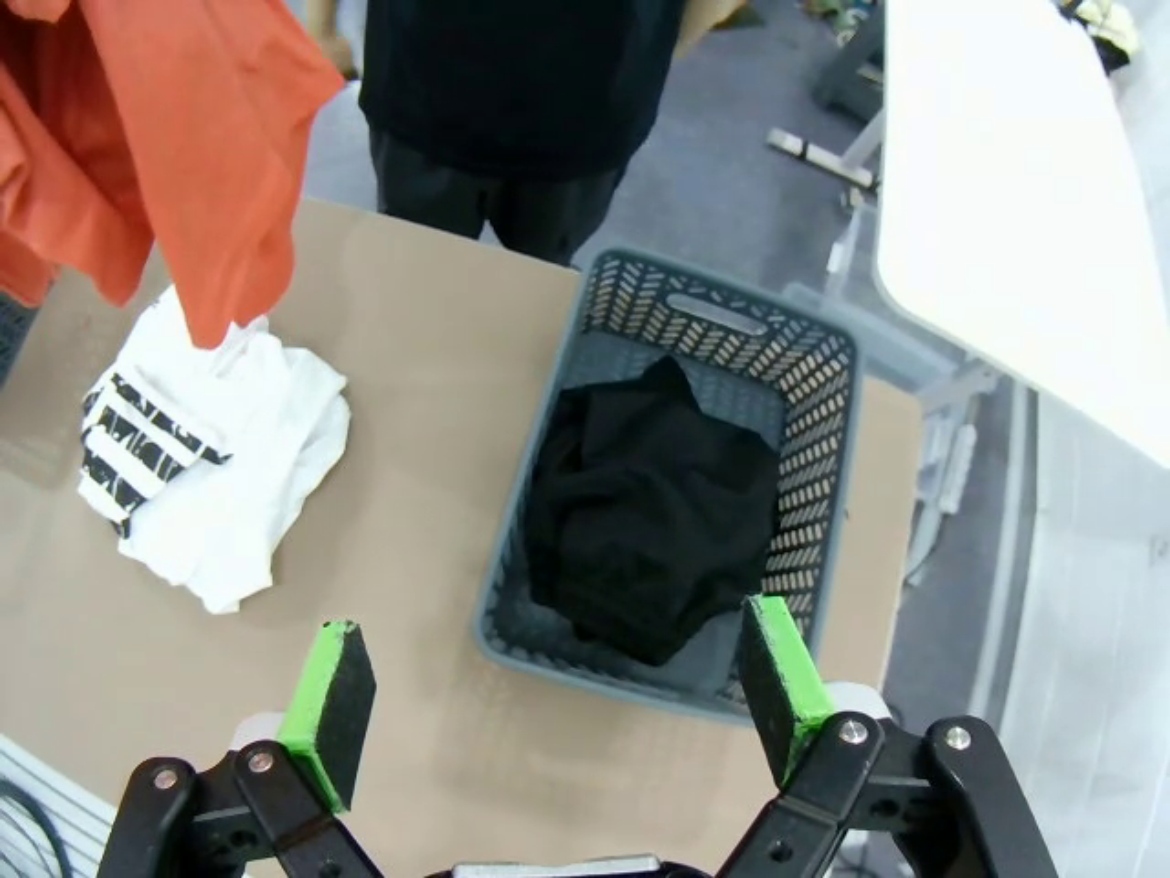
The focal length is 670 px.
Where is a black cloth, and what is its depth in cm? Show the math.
Position in the image: (651, 498)
Endpoints: (533, 482), (770, 535)
Size in pixels = √((770 − 533)² + (535 − 482)²) = 243 px
True size ≈ 16.1 cm
Distance from the camera = focal length × true size ÷ size in pixels = 670 × 16.1 ÷ 243 = 44.4 cm
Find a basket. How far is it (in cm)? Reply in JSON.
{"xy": [770, 366], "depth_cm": 55.7}
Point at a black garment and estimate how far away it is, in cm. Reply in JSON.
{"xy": [542, 218], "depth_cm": 85.9}
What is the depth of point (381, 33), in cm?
56.1
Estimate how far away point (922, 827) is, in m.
0.086
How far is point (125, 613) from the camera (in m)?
0.459
